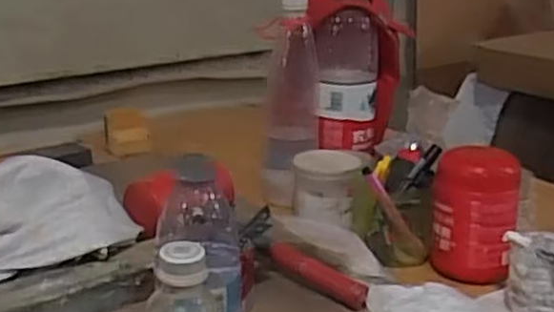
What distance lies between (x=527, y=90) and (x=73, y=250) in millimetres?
1182

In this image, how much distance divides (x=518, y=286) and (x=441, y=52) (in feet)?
3.90

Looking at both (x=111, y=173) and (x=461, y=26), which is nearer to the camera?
(x=111, y=173)

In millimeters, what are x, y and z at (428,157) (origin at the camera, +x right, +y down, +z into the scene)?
(171, 1, 851)

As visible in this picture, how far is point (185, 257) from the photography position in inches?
18.04

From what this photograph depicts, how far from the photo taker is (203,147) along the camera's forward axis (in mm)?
1451

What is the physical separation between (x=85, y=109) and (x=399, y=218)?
69.8 centimetres

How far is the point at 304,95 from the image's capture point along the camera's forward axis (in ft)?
3.40

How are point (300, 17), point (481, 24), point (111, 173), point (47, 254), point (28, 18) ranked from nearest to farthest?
point (47, 254) < point (300, 17) < point (111, 173) < point (28, 18) < point (481, 24)

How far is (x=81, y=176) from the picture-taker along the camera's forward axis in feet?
2.41

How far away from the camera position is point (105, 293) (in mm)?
688

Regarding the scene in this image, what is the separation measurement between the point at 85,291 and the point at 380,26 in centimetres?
56.3

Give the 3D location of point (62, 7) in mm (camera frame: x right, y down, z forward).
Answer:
(-414, -288, 1319)

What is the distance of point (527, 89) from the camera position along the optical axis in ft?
5.24

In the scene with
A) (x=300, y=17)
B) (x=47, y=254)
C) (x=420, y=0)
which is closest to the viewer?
(x=47, y=254)

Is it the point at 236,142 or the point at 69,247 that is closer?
the point at 69,247

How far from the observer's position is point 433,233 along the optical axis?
0.82m

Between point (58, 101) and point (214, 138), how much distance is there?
0.34 m

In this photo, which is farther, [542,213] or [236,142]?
[236,142]

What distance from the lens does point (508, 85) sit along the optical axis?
63.37 inches

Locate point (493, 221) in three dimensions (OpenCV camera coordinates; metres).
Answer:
(0.223, 0.068, 0.785)

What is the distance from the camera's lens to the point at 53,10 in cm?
131.5

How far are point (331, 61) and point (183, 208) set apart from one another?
1.640 feet
